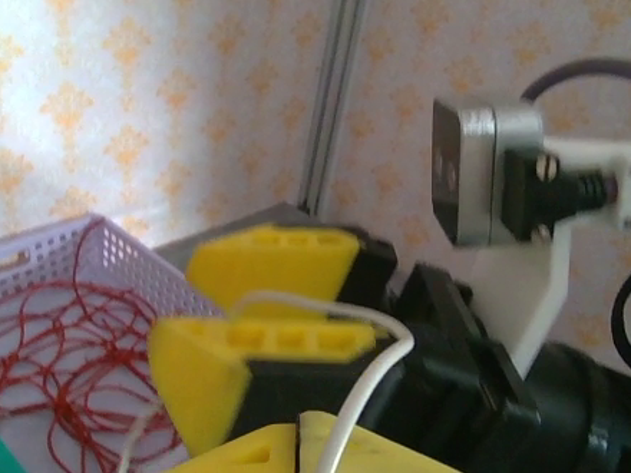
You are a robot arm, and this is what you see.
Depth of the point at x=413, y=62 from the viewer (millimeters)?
795 millimeters
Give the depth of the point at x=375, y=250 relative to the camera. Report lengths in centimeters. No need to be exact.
21 centimeters
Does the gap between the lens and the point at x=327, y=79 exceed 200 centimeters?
no
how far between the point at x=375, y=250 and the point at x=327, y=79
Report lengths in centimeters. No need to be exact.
70 centimeters
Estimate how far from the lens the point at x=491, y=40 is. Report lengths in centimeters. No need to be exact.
71 centimeters
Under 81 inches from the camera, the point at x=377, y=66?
yes
